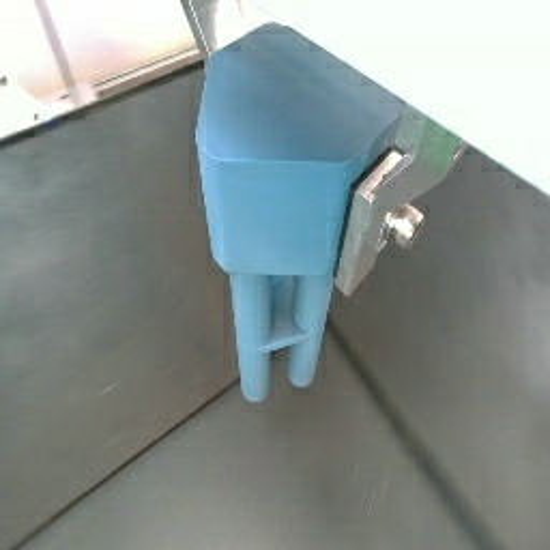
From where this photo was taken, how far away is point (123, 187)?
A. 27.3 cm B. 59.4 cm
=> A
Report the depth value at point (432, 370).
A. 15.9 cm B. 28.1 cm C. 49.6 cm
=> B
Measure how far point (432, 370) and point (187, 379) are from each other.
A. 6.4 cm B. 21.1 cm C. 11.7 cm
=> B
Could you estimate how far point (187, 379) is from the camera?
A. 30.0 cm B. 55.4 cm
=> A
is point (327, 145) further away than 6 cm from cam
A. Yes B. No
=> A
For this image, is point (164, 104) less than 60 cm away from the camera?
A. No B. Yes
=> B
